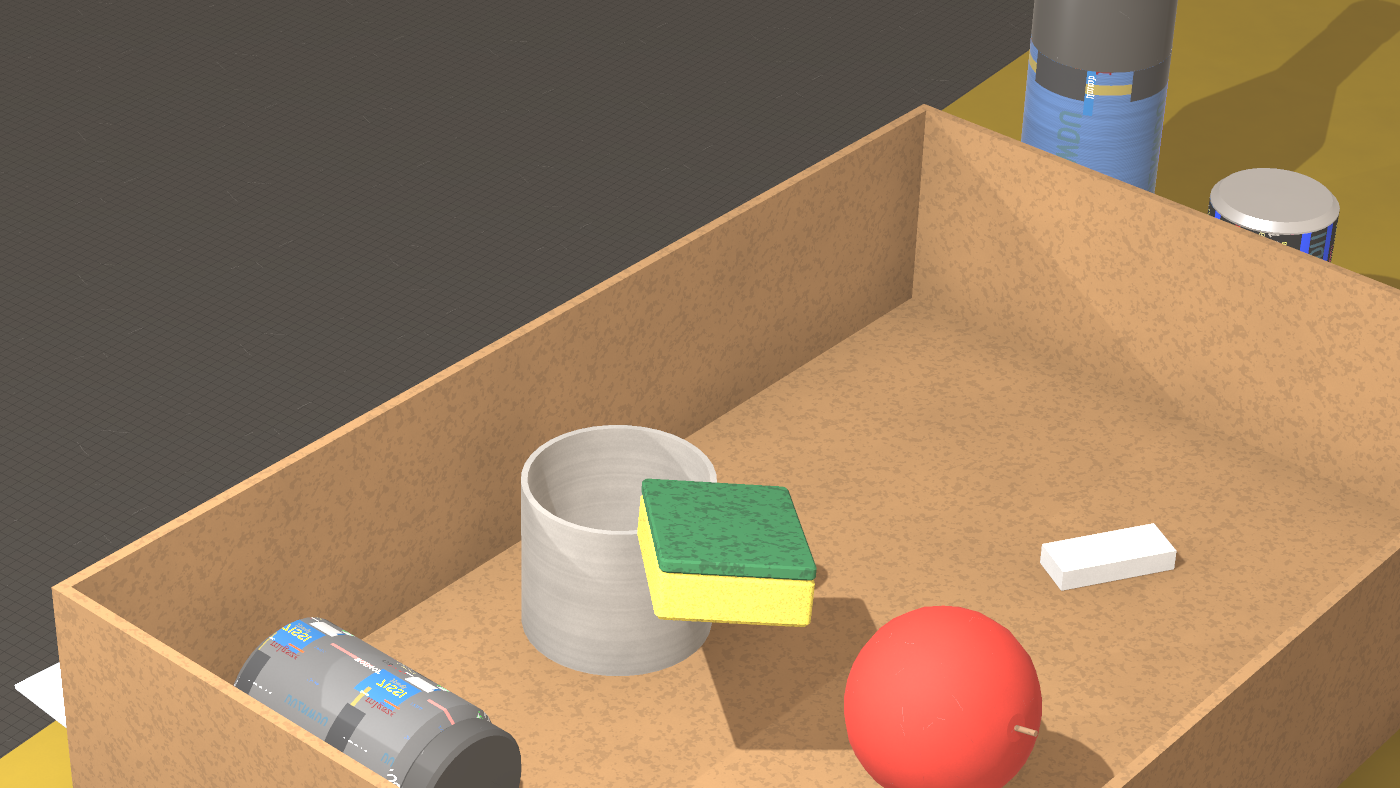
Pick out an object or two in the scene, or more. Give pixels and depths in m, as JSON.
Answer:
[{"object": "mug", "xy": [598, 569], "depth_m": 1.372}, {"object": "block", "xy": [1107, 556], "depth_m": 1.474}]

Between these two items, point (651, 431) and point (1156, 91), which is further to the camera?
point (1156, 91)

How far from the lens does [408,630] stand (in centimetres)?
142.9

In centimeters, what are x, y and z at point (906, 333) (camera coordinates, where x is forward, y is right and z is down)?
(166.9, 11.3, -3.3)

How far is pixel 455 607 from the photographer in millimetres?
1445

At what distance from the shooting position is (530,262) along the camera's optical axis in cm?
315.5

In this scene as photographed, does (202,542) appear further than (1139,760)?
Yes

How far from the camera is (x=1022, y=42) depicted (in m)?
3.629

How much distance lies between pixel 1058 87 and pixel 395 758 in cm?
58.5

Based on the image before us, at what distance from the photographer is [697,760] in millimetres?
1354

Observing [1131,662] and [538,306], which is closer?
[1131,662]

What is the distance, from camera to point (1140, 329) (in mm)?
1601

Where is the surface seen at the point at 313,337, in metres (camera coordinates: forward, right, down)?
(3.018, -0.383, -0.056)

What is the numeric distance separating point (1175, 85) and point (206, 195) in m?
1.552

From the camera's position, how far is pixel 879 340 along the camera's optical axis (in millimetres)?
1662

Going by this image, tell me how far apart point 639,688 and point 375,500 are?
0.487 feet

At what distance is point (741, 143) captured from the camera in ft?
11.125

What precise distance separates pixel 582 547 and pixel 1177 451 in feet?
1.205
